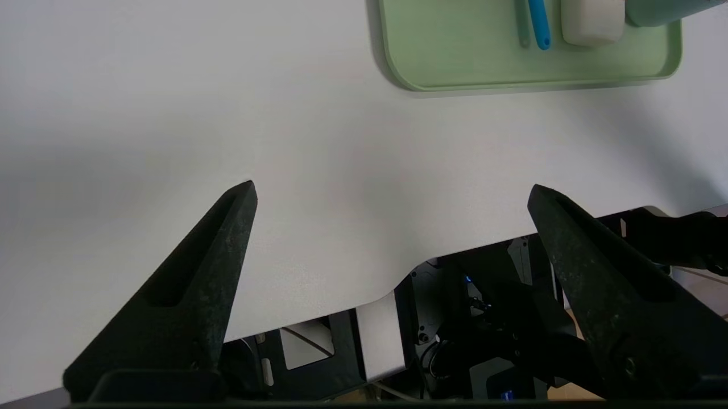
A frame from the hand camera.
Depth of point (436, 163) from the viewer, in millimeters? 318 millimeters
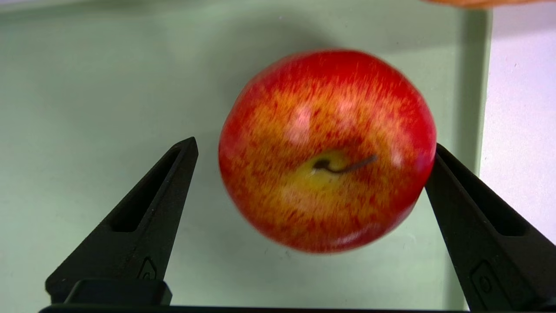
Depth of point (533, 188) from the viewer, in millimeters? 168 millimeters
